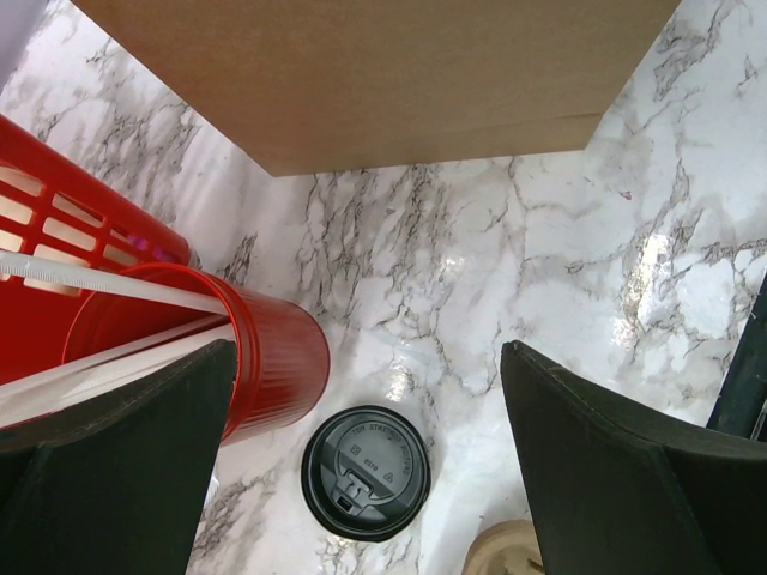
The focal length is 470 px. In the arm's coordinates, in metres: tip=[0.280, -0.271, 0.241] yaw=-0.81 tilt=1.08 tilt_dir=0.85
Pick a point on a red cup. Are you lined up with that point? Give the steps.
Red cup: pixel (265, 352)
Going straight down, the gripper lands at: (428, 372)
Error right in the image ≈ -0.082 m
Error up in the image ≈ 0.009 m
Image right, in the arm's axes = (cos(yaw), sin(yaw)) = (cos(-0.81), sin(-0.81)) = (0.689, -0.724)
Image up, in the arm's axes = (-sin(yaw), cos(yaw)) = (0.724, 0.689)
Move = error right * image right + error up * image up = -0.082 * (0.689, -0.724) + 0.009 * (0.724, 0.689) = (-0.050, 0.066) m
Goal = tip + move = (0.280, -0.271) + (-0.050, 0.066) = (0.230, -0.205) m
Distance to move = sqrt((-0.050)^2 + 0.066^2) = 0.083 m
Lined up (within 0.02 m)? 0.083 >= 0.02, so no
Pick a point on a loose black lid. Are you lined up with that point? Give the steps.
Loose black lid: pixel (366, 473)
Going straight down, the gripper lands at: (428, 372)
Error right in the image ≈ -0.047 m
Error up in the image ≈ -0.074 m
Image right, in the arm's axes = (cos(yaw), sin(yaw)) = (cos(-0.81), sin(-0.81)) = (0.689, -0.724)
Image up, in the arm's axes = (-sin(yaw), cos(yaw)) = (0.724, 0.689)
Move = error right * image right + error up * image up = -0.047 * (0.689, -0.724) + (-0.074) * (0.724, 0.689) = (-0.086, -0.017) m
Goal = tip + move = (0.280, -0.271) + (-0.086, -0.017) = (0.194, -0.288) m
Distance to move = sqrt((-0.086)^2 + (-0.017)^2) = 0.088 m
Lined up (within 0.02 m)? 0.088 >= 0.02, so no
